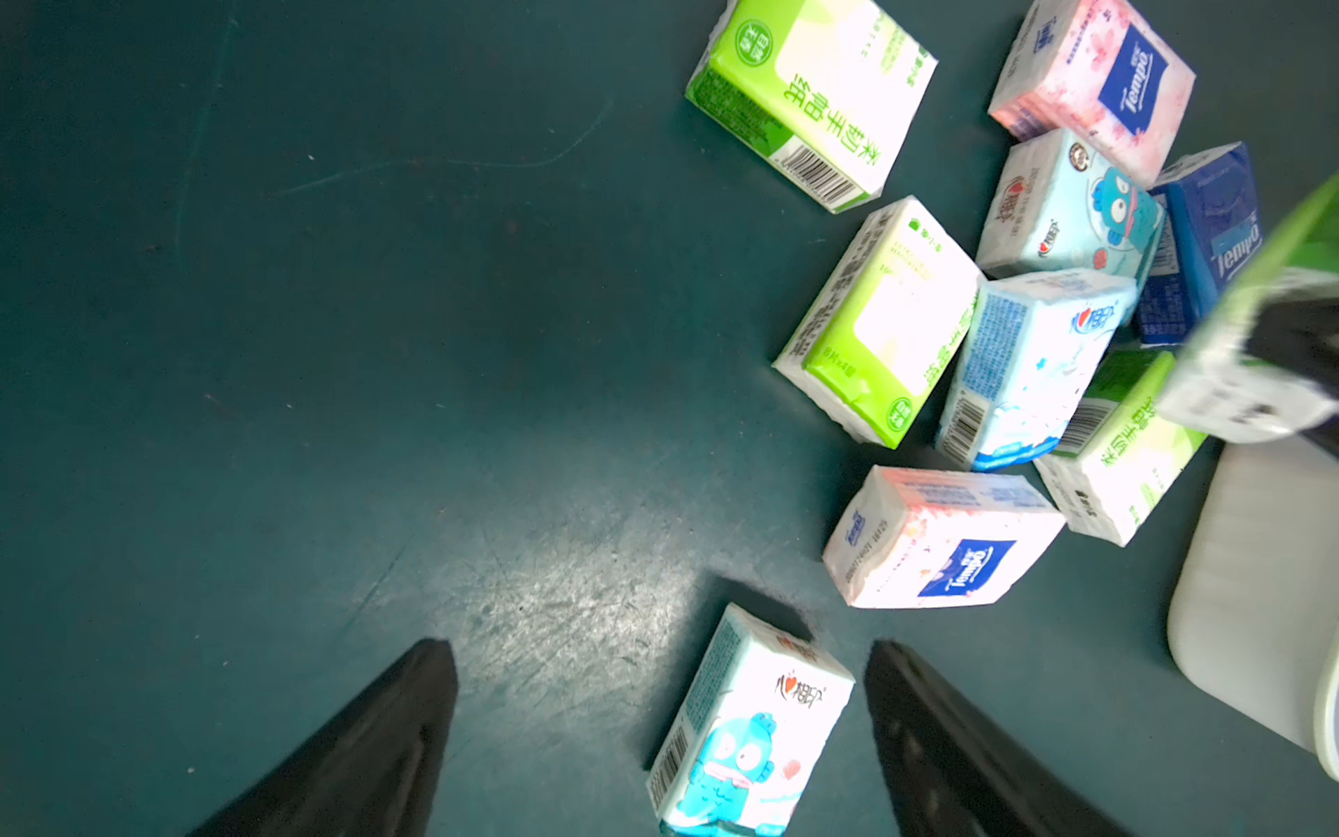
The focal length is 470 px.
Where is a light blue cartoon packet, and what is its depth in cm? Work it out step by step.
Location: (769, 692)
Endpoints: (679, 709), (811, 772)
Size in the image = √((811 − 679)² + (772 − 709)²) = 146 px
Actual size ≈ 5.3 cm
Depth = focal length × actual size ÷ size in the image = 470 × 5.3 ÷ 146 = 17.1 cm
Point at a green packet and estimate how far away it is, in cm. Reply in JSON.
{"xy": [811, 77], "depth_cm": 15.2}
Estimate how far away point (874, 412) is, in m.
0.171
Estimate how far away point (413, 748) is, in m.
0.080
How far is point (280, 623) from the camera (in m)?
0.150
